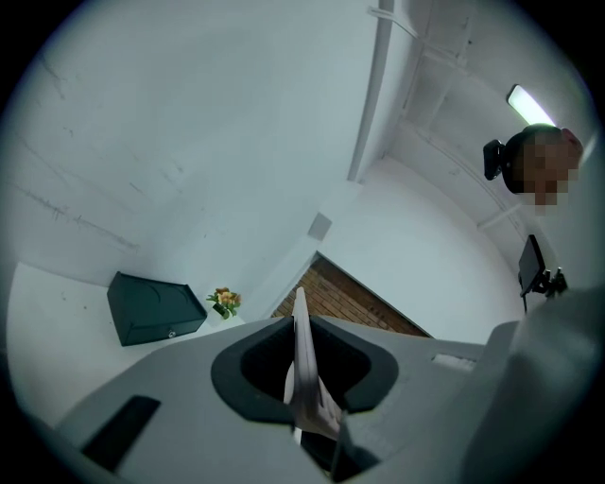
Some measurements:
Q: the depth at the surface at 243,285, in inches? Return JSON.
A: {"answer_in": 34}
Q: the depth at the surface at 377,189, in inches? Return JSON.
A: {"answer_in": 59}
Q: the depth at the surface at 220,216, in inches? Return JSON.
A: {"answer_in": 17}
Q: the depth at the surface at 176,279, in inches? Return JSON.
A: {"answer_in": 15}
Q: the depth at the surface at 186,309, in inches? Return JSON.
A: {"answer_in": 13}
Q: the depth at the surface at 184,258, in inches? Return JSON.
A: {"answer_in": 15}
